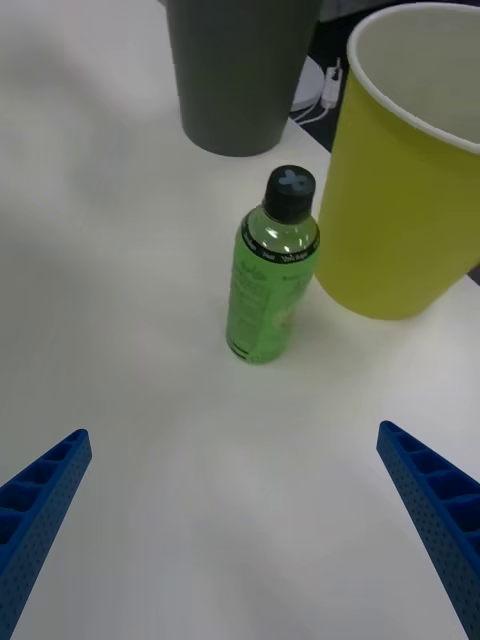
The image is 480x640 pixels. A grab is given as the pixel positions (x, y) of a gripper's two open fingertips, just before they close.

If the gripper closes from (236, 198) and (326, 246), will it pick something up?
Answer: Yes

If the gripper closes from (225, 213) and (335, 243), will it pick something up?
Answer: Yes

